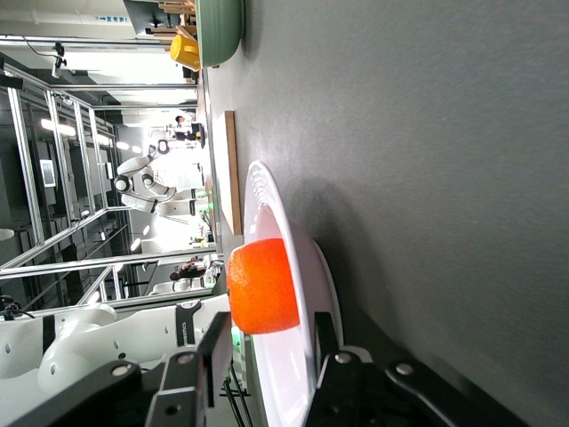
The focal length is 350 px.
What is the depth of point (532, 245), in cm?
8.1
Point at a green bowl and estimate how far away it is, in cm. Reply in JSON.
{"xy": [220, 18], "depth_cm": 41.1}
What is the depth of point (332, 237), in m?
0.205
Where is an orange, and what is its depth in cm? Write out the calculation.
Location: (260, 279)
Opposite edges: (253, 242), (267, 332)
Span in the image = sqrt((267 - 253)^2 + (332 - 242)^2) = 91 px
True span: about 5.9 cm
Depth = focal length * true span / span in the image = 350 * 5.9 / 91 = 22.7 cm
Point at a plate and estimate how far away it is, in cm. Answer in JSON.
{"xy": [285, 351], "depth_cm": 27.6}
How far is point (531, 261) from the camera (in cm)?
8.1
